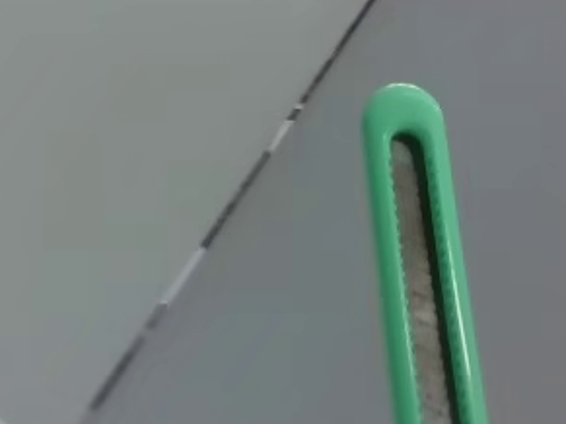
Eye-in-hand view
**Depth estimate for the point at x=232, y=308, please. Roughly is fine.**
about 863 millimetres

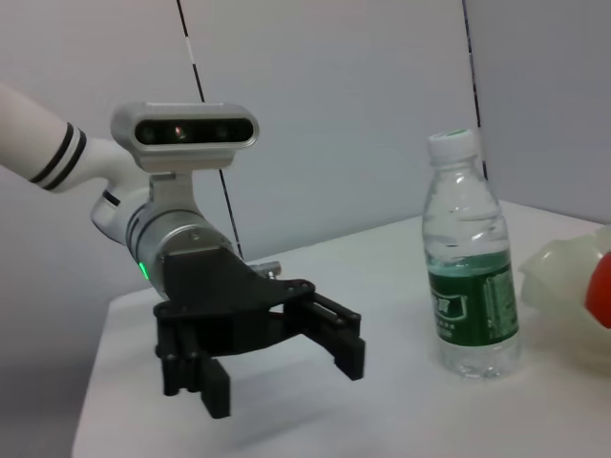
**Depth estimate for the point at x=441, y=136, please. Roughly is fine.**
about 396 millimetres

